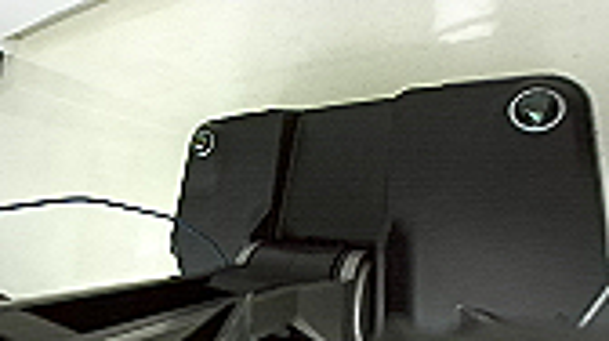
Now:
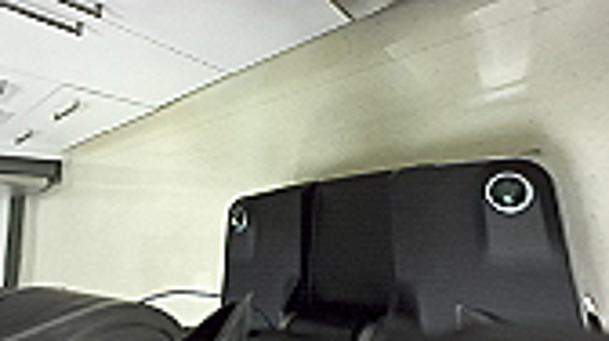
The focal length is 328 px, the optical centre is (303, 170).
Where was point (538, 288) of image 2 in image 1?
[560, 217]
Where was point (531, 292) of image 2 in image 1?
[550, 221]
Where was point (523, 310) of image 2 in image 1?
[540, 241]
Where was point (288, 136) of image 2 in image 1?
[267, 76]
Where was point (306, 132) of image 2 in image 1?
[289, 73]
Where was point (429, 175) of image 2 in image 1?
[443, 93]
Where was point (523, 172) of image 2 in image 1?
[557, 88]
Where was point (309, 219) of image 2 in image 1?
[289, 147]
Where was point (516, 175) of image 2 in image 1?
[548, 92]
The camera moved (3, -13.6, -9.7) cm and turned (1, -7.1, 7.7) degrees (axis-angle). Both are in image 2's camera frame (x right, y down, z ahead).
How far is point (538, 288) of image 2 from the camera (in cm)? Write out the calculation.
In image 1: (560, 217)
Lens distortion: small
Corrected for the turn = (560, 217) rotated by (-1, 7.1, -7.7) degrees = (639, 187)
Shift in x = 639 - 538 = 101 px
Pixels from centre = 639 - 303 = 336 px
Depth = (focal length * move right - pixels from centre * move ahead) / shift = (328 * 3 - 336 * (-9.7)) / 101 = (984 - (-3259.2)) / 101 = 4243.2 / 101 = 42.0 cm
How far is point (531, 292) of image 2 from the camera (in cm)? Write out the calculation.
In image 1: (550, 221)
Lens distortion: small
Corrected for the turn = (550, 221) rotated by (-1, 7.1, -7.7) degrees = (627, 193)
Shift in y = 193 - 292 = -99 px
Pixels from centre = 193 - 170 = 23 px
Depth = (focal length * move down - pixels from centre * move ahead) / shift = (328 * (-13.6) - 23 * (-9.7)) / (-99) = (-4460.8 - (-223.1)) / (-99) = -4237.7 / (-99) = 42.8 cm
